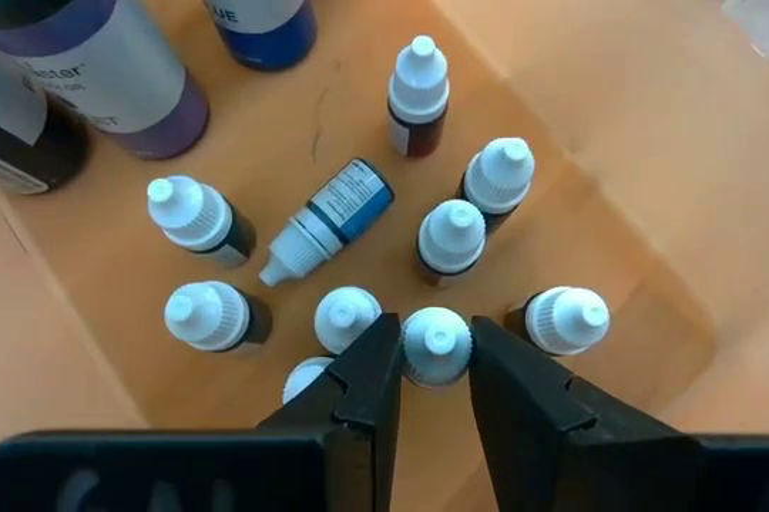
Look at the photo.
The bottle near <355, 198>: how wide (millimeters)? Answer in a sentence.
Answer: A gripper closing on the bottle near <355, 198> needs an opening of about 17 millimeters.
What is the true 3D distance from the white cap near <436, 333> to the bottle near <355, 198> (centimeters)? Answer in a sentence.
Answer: The bottle near <355, 198> lies at a distance from the white cap near <436, 333> of about 6.0 centimeters.
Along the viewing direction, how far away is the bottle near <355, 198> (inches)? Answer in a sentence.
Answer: The distance from the camera to the bottle near <355, 198> is 5.5 inches.
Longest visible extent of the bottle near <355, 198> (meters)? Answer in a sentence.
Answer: The longest visible dimension of the bottle near <355, 198> is 0.048 meters.
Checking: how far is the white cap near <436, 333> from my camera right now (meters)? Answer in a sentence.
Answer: From where the picture was taken, the white cap near <436, 333> is about 0.094 meters away.
